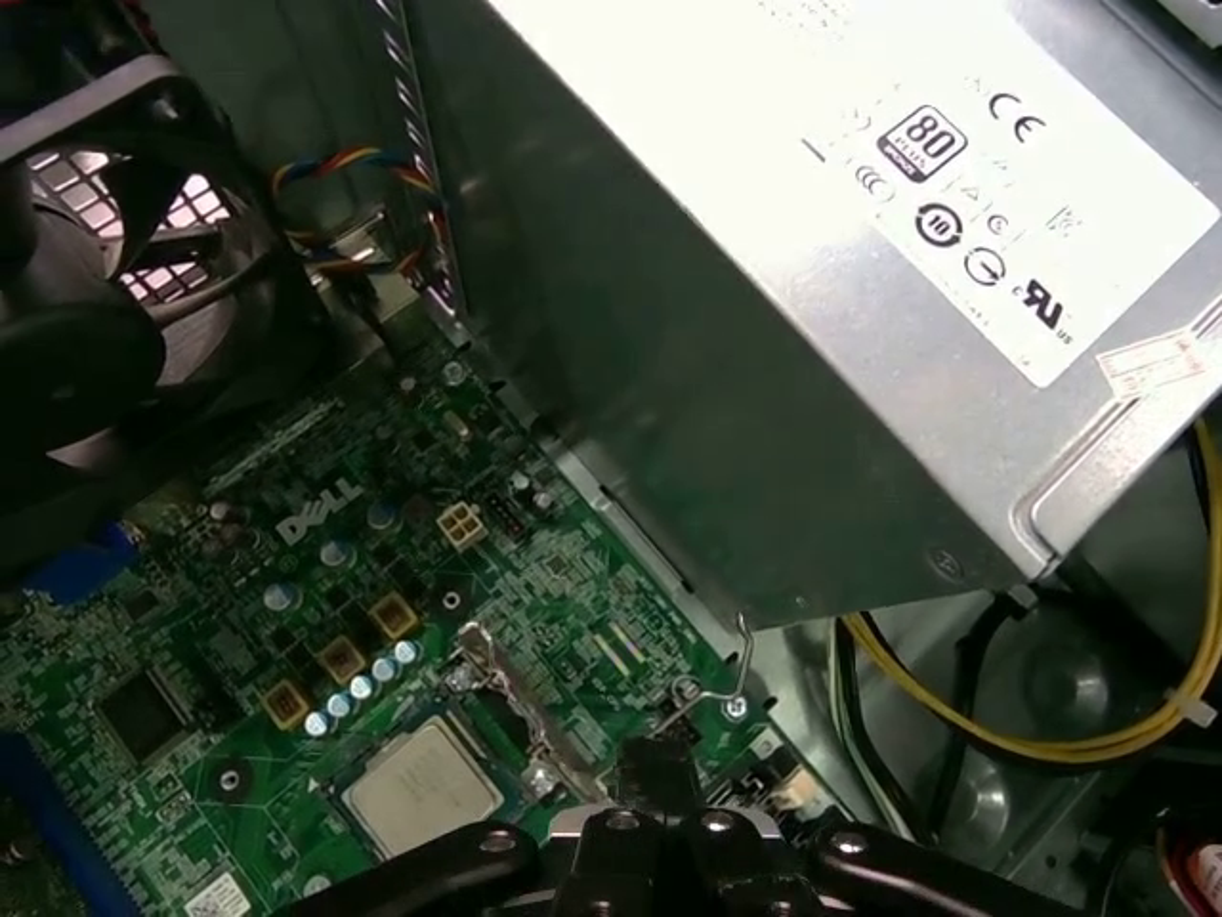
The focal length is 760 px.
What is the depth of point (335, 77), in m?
0.158
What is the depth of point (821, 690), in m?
0.232
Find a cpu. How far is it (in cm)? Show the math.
Pixel: (422, 782)
Edge pixels: (360, 824), (474, 758)
Apparent span = √((474 − 360)² + (824 − 758)²) = 132 px
Physical span ≈ 3.4 cm
Depth = focal length × physical span ÷ apparent span = 760 × 3.4 ÷ 132 = 19.6 cm
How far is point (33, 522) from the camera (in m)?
0.157
